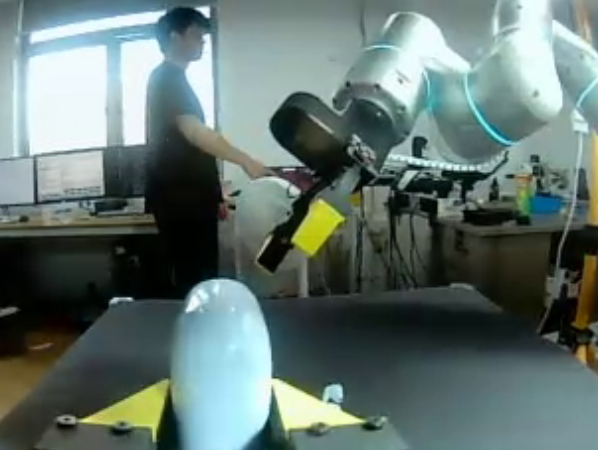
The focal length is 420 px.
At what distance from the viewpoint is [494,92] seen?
39.6cm

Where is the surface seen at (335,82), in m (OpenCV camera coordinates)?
(0.273, -0.960, 2.720)

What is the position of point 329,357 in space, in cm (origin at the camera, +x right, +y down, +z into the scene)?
(4.2, 16.6, 50.7)

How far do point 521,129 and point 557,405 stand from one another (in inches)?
11.39

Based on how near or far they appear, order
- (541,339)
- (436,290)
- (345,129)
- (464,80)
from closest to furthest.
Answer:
(345,129)
(464,80)
(541,339)
(436,290)

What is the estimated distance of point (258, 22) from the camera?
263.8cm

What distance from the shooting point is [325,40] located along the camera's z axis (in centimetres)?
268.7

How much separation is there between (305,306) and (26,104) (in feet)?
9.704

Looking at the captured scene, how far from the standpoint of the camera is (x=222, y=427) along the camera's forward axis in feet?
0.289

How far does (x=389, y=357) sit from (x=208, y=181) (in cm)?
122.8

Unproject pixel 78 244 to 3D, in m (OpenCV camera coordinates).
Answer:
(-1.507, 0.138, 2.578)

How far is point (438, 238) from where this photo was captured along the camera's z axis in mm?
1916

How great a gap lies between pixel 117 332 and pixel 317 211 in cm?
41.9

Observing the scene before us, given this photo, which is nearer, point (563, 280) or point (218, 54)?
point (563, 280)

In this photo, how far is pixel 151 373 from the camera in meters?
0.453

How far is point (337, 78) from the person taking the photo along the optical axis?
271.6 centimetres

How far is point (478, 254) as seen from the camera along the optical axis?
1.568 metres

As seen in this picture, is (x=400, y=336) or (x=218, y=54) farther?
(x=218, y=54)

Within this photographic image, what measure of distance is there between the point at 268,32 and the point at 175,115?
151.0cm

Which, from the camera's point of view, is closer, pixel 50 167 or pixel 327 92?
pixel 50 167

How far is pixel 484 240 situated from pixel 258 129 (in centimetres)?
169.8

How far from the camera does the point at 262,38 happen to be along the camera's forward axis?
2.654 m

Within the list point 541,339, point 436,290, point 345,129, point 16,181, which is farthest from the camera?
point 16,181
